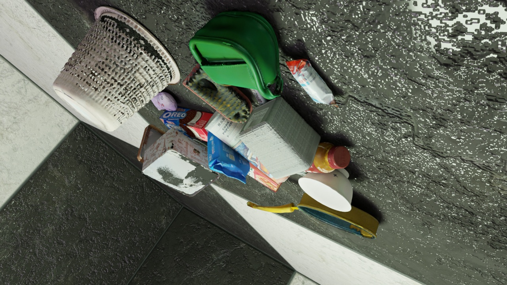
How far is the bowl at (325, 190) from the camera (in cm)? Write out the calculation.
Edges: (300, 186), (352, 187)
Actual size ≈ 10.7 cm
Size in the image = sqrt((352 - 300)^2 + (187 - 186)^2) = 52 px
Focal length ≈ 360 px
Depth = focal length * actual size / size in the image = 360 * 10.7 / 52 = 74.1 cm
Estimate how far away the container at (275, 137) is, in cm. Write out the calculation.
Edges: (252, 111), (309, 168)
Actual size ≈ 14.4 cm
Size in the image = sqrt((309 - 252)^2 + (168 - 111)^2) = 81 px
Depth = focal length * actual size / size in the image = 360 * 14.4 / 81 = 64.0 cm
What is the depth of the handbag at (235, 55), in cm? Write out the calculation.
Edges: (190, 50), (278, 50)
Actual size ≈ 12.9 cm
Size in the image = 278 - 190 = 88 px
Depth = focal length * actual size / size in the image = 360 * 12.9 / 88 = 52.8 cm
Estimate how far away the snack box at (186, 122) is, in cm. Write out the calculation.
Edges: (159, 117), (204, 126)
Actual size ≈ 12.5 cm
Size in the image = sqrt((204 - 159)^2 + (126 - 117)^2) = 46 px
Depth = focal length * actual size / size in the image = 360 * 12.5 / 46 = 97.8 cm
